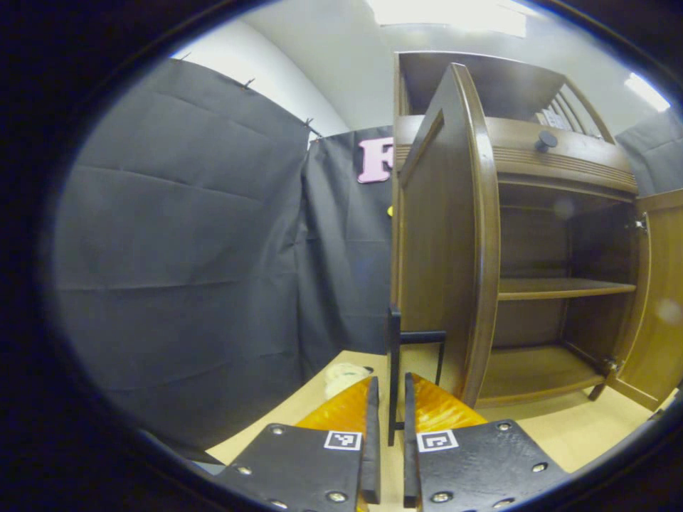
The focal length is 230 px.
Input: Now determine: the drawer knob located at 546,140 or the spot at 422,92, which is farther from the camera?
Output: spot at 422,92
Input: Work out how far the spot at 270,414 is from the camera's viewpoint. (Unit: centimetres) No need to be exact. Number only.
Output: 50
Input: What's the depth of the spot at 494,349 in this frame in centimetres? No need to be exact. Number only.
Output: 62
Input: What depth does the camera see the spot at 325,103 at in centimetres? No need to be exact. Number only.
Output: 247
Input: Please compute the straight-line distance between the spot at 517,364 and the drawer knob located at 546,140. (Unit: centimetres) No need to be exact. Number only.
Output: 71
